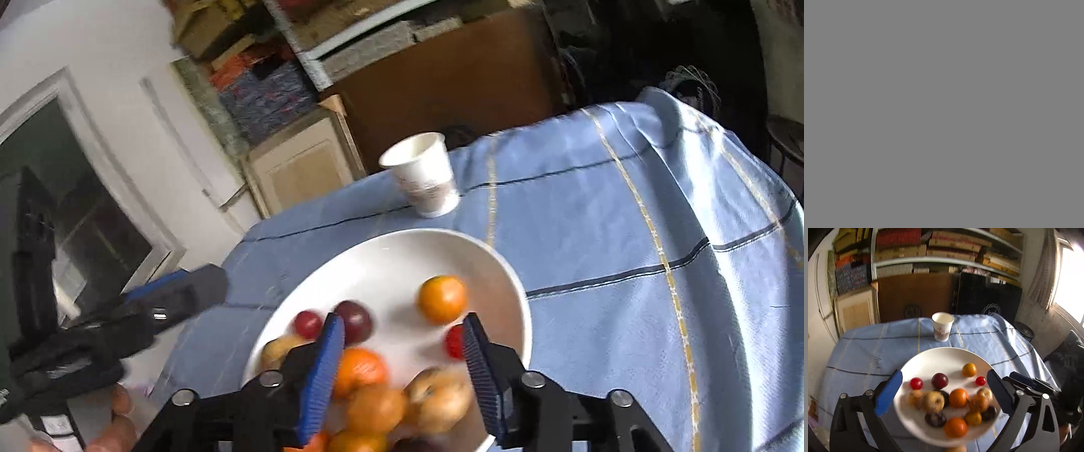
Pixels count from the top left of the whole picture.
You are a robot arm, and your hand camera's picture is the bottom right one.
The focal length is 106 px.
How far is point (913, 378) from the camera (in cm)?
22.6
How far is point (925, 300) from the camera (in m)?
1.082
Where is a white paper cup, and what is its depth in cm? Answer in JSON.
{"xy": [942, 327], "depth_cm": 33.4}
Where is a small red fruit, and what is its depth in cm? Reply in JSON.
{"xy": [916, 383], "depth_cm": 21.9}
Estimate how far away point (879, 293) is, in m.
0.892
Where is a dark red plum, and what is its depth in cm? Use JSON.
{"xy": [939, 380], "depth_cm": 22.4}
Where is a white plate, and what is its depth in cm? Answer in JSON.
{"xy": [928, 360], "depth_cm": 28.8}
